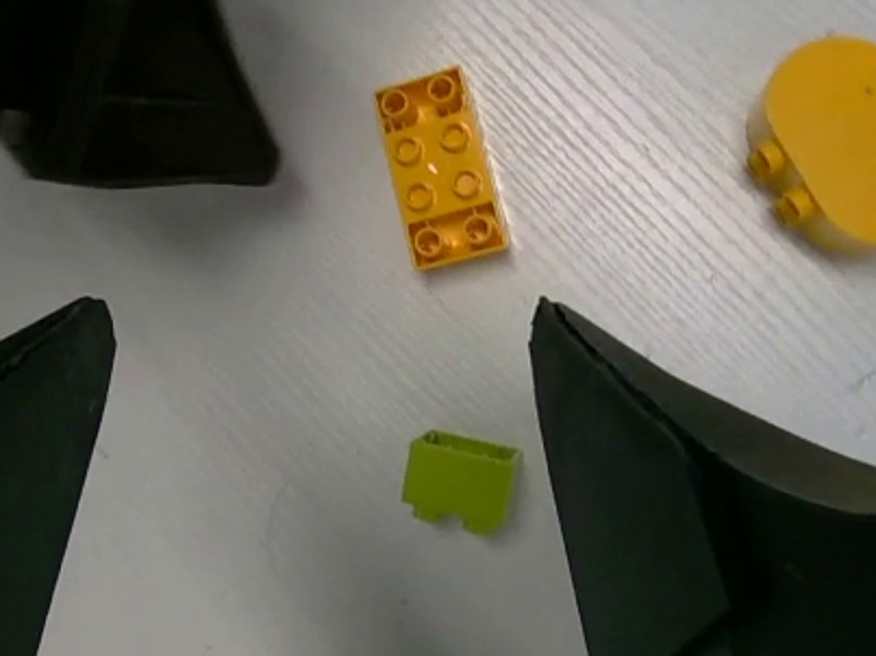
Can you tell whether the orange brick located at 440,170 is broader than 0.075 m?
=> No.
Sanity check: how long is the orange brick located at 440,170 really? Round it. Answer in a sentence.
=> The length of the orange brick located at 440,170 is about 0.06 m.
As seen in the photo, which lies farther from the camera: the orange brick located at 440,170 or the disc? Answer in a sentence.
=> Depth comparison of the orange brick located at 440,170 and the disc: the farther is the orange brick.
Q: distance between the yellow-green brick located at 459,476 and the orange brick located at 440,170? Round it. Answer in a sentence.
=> The orange brick located at 440,170 lies at a distance from the yellow-green brick located at 459,476 of about 0.10 m.
